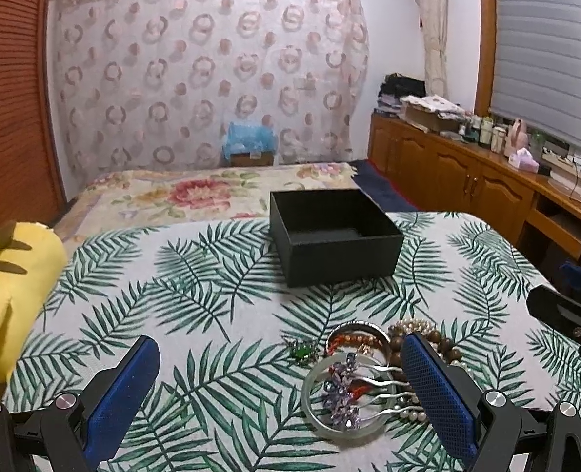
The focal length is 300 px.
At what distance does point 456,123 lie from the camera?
156.9 centimetres

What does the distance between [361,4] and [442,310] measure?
2373mm

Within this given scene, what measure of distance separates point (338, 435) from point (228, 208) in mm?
993

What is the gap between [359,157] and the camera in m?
2.393

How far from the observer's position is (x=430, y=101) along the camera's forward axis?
1661mm

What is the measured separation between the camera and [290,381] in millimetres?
216

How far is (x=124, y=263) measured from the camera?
1.088 ft

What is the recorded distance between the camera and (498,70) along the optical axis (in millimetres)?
1403

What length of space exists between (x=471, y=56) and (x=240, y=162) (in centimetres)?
181.5

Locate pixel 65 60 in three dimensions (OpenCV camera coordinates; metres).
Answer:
(-1.545, -1.264, 1.379)

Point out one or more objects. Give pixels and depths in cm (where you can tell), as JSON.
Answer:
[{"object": "clear bangle", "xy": [318, 413]}, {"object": "open black box", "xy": [332, 235]}, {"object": "bed", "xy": [203, 189], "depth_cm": 125.0}, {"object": "purple flower hairpin", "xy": [342, 386], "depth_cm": 19.4}, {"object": "green brooch", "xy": [301, 351], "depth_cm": 23.7}]

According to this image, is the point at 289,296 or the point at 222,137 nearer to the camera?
the point at 289,296

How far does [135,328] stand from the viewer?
0.815 feet

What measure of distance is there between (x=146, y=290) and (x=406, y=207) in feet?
3.608

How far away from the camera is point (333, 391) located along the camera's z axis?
0.194 metres

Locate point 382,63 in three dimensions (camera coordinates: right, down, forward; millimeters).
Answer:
(726, -1365, 2002)

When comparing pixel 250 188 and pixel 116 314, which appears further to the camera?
pixel 250 188

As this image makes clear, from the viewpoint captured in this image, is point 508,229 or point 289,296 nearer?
point 289,296
